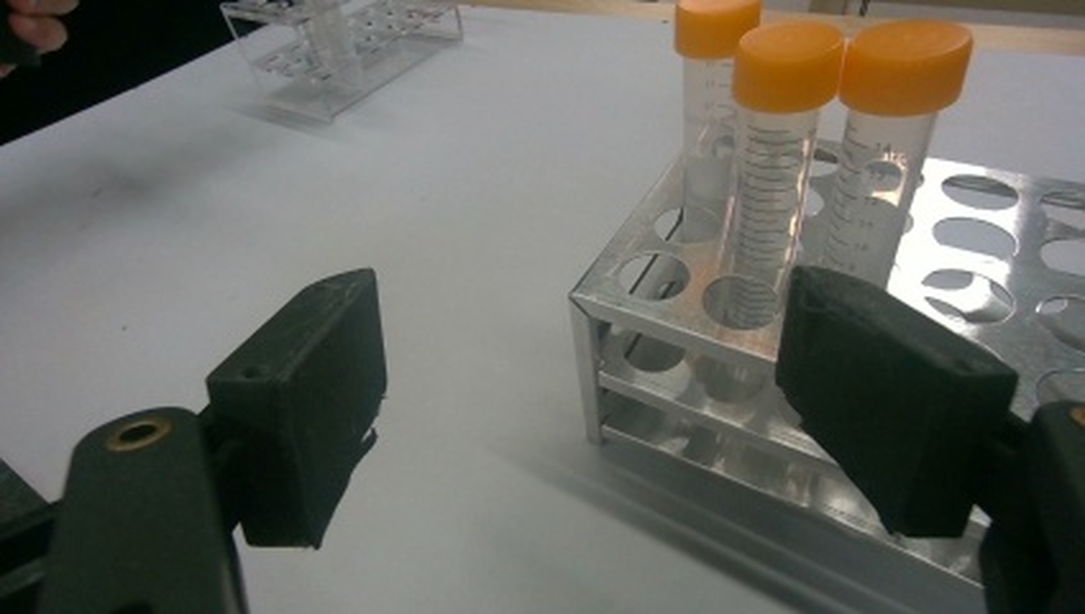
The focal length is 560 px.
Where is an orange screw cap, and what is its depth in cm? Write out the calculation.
Position in the image: (789, 57)
Opposite edges: (735, 66), (840, 66)
Size in the image = 840 - 735 = 105 px
Real size ≈ 2.0 cm
Depth = focal length × real size / size in the image = 560 × 2.0 / 105 = 10.7 cm
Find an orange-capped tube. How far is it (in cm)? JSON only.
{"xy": [907, 60], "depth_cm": 10.1}
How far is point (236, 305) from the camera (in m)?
0.273
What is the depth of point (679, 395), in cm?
15.8
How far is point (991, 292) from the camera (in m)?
0.131
